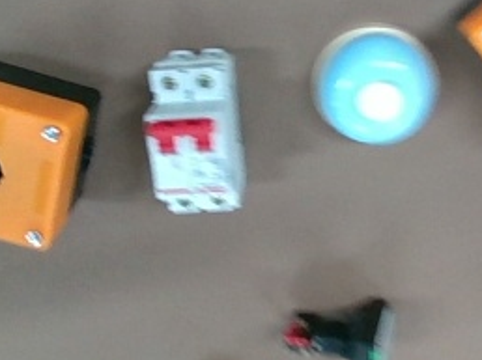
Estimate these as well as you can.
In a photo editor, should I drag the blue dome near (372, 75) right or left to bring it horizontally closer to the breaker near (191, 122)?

left

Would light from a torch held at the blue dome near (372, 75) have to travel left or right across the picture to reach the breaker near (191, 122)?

left

